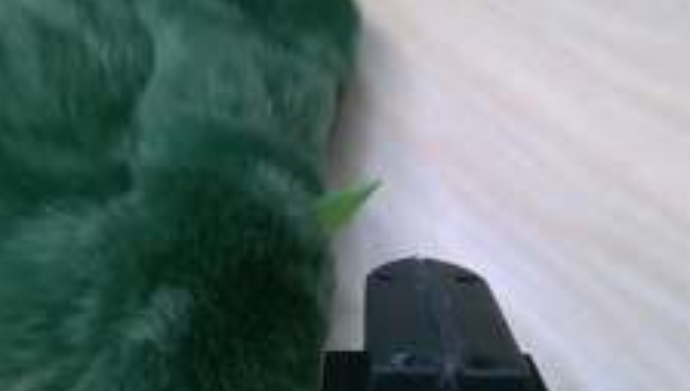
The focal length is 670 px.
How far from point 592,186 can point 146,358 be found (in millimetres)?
125

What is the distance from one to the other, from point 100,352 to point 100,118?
46mm

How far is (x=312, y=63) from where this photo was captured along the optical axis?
0.177 meters

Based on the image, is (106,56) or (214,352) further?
(106,56)

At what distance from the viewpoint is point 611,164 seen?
0.596ft

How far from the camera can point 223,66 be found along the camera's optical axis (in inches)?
5.39

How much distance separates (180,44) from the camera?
0.437ft

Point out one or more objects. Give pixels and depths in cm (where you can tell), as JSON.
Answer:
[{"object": "toy", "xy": [7, 266], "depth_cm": 10.4}, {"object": "small bright green spike", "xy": [349, 204]}]

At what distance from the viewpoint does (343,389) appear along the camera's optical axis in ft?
0.284

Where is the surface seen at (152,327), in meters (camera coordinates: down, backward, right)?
(0.022, -0.107, -0.031)

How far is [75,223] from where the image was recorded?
0.362 ft

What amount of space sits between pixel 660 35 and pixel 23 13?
179 mm

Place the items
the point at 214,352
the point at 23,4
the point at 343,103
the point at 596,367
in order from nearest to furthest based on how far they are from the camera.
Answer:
the point at 214,352 < the point at 23,4 < the point at 596,367 < the point at 343,103

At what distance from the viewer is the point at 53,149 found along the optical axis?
120 millimetres

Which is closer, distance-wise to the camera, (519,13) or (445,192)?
(445,192)

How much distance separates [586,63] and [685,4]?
0.138 ft

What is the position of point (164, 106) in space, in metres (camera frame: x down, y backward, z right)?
(-0.017, -0.132, -0.035)

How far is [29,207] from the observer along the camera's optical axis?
11.2 centimetres
